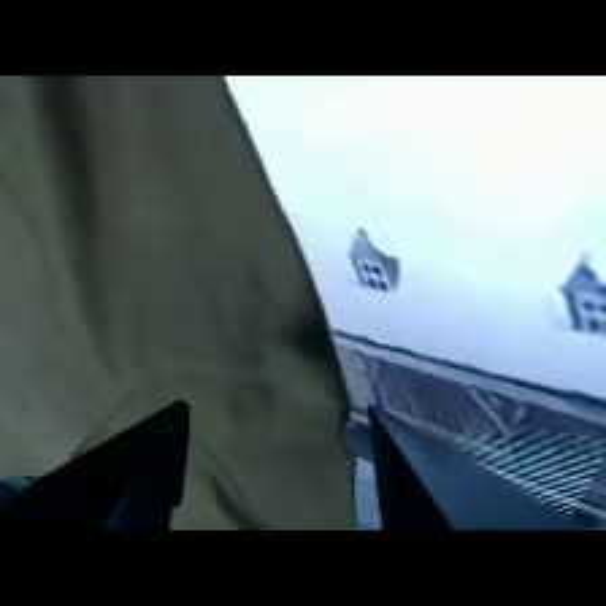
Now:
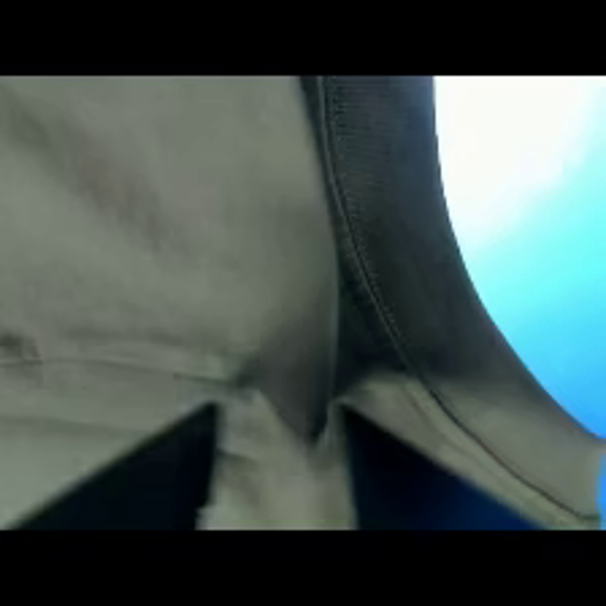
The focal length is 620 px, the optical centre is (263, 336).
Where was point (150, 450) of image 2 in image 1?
on the gripper
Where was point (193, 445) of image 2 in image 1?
on the gripper
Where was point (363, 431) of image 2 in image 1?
on the gripper
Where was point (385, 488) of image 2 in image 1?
on the gripper
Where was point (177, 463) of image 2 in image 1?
on the gripper
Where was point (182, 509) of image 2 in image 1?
on the gripper
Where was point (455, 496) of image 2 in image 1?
on the gripper
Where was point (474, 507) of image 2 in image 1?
on the gripper
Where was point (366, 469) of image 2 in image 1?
on the gripper
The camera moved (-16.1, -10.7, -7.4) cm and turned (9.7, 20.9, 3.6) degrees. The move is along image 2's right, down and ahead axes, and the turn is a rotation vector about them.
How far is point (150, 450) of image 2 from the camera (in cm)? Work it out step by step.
Match in image 1: it moves with the camera, so can't triangulate
Depth: about 13.1 cm
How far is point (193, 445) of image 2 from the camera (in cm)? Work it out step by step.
Match in image 1: it moves with the camera, so can't triangulate
Depth: about 13.5 cm
